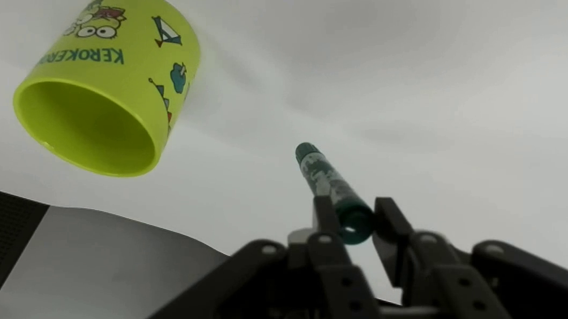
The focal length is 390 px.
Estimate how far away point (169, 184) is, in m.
0.448
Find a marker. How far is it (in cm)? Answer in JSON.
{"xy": [326, 178], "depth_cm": 20.0}
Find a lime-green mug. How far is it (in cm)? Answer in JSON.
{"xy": [112, 85], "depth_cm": 21.1}
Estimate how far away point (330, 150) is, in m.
0.362
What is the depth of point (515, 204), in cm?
38.6
